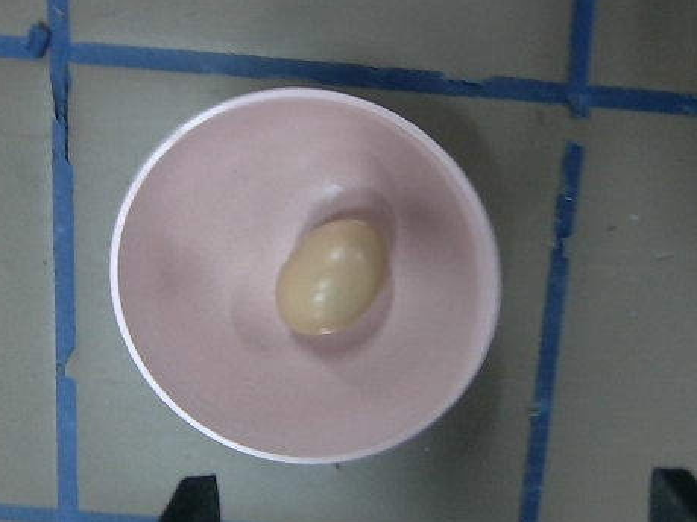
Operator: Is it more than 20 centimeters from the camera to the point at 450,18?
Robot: Yes.
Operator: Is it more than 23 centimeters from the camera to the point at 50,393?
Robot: Yes.
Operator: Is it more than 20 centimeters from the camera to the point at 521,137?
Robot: Yes.
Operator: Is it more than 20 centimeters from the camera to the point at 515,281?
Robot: Yes.
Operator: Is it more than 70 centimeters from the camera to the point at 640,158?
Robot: No.
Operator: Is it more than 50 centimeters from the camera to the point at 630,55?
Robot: No.
